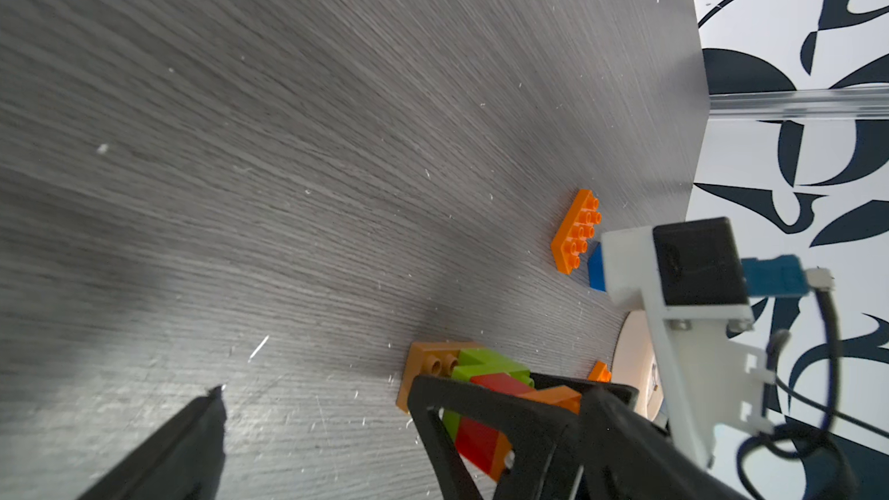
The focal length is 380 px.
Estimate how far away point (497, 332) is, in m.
0.266
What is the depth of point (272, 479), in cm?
15.5
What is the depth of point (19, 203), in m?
0.095
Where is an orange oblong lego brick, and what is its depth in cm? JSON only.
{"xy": [578, 225], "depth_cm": 31.7}
